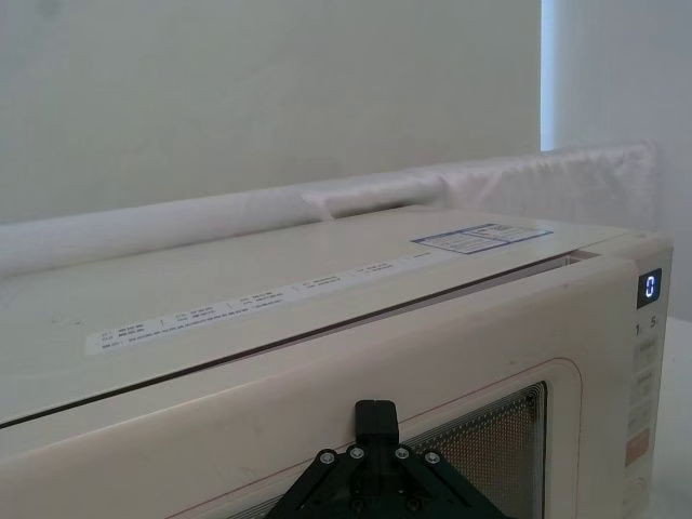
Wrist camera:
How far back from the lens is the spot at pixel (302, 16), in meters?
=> 0.553 m
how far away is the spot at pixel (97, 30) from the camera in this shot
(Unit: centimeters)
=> 44.0 cm
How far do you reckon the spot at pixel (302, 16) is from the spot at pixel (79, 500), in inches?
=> 22.5 in
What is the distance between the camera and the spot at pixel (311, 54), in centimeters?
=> 56.9 cm
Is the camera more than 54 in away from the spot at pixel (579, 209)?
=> No
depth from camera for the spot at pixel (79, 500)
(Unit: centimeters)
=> 14.4 cm
